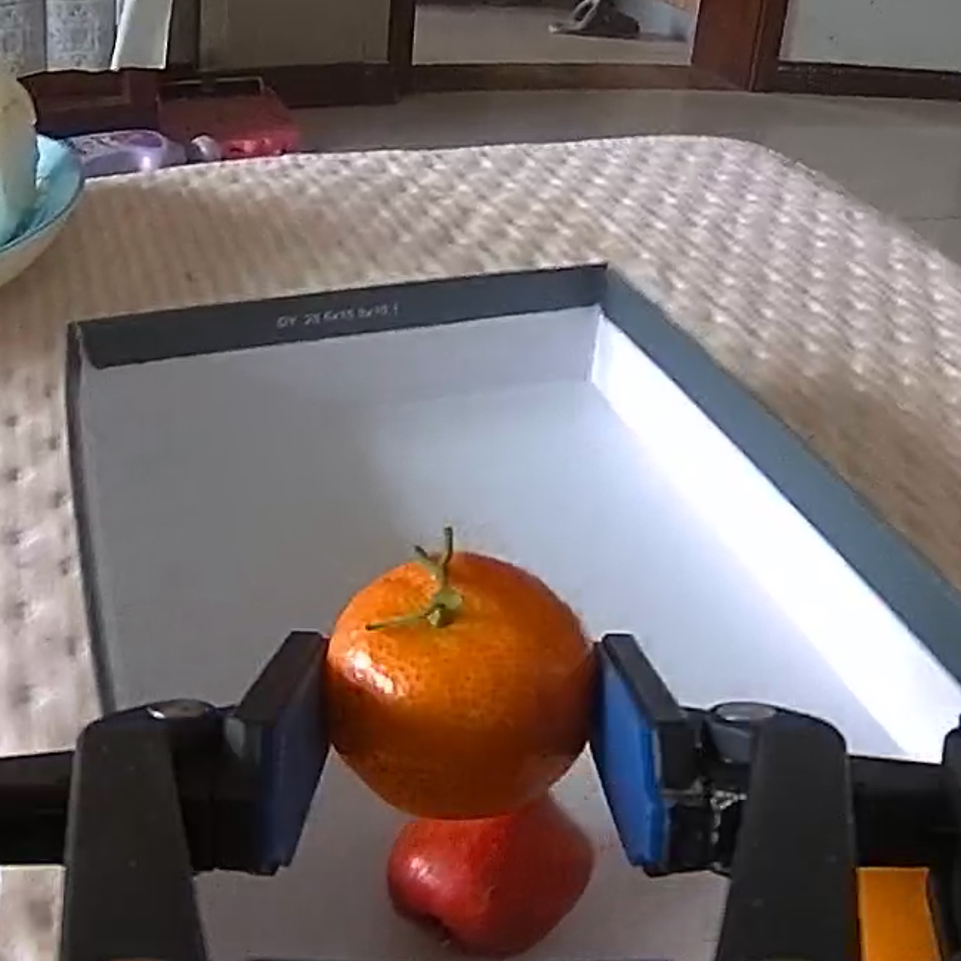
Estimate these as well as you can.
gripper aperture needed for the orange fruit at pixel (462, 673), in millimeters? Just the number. 36
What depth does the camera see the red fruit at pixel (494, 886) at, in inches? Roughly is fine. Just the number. 7
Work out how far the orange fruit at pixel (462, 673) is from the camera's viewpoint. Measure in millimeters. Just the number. 134
